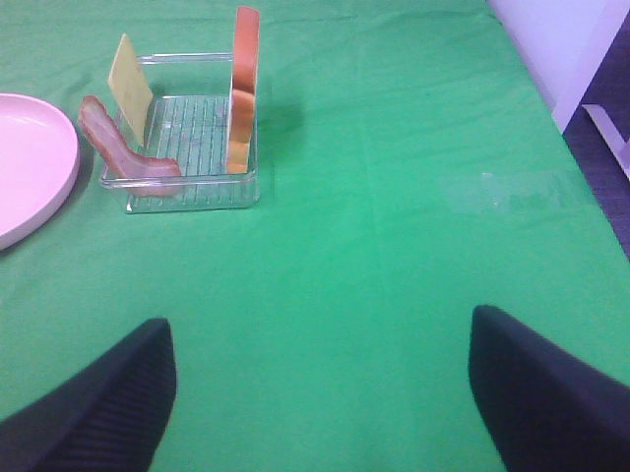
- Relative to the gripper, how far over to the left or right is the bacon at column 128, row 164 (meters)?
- 0.161 m left
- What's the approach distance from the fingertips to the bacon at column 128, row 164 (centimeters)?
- about 33.6 cm
